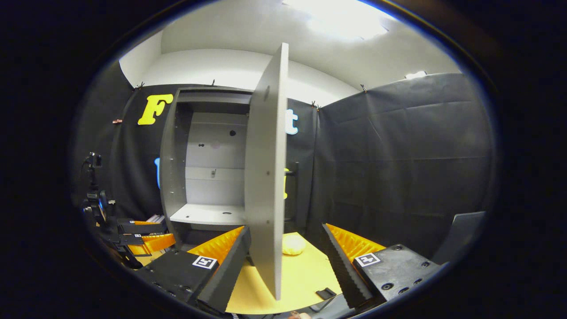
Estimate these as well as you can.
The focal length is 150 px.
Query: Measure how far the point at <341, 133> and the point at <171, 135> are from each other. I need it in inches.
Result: About 42.3 inches.
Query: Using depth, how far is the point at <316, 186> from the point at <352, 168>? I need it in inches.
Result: About 14.7 inches.
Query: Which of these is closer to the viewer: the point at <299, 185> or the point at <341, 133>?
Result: The point at <341, 133>.
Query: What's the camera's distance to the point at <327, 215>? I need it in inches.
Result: About 39.7 inches.
